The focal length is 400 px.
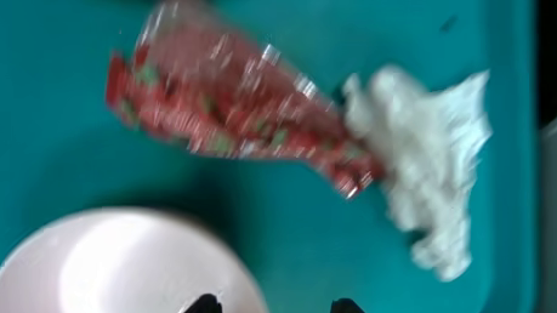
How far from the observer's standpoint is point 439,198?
0.156 m

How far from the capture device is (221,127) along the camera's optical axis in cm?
17.3

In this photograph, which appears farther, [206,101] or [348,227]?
[348,227]

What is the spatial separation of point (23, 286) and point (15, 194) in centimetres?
5.3

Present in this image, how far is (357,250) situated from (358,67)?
0.095 m

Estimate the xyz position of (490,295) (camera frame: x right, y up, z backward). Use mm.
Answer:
(119, -78, -216)

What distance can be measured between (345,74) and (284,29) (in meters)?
0.036

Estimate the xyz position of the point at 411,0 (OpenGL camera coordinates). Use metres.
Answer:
(0.064, 0.075, -0.193)

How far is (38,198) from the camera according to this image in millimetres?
197

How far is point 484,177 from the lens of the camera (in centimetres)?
20.7

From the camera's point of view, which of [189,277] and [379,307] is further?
[379,307]

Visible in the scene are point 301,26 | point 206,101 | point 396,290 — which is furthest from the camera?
point 396,290

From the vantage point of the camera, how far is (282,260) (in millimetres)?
208

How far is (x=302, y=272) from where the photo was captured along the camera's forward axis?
8.24 inches

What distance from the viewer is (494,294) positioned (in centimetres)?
21.5

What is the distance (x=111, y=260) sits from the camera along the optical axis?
190 mm

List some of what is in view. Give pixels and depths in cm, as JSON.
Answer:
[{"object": "red wrapper", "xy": [234, 109], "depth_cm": 17.1}, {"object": "napkin", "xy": [430, 169], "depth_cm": 15.7}, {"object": "teal tray", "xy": [10, 138], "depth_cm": 19.2}]

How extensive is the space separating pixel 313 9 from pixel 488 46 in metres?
0.088
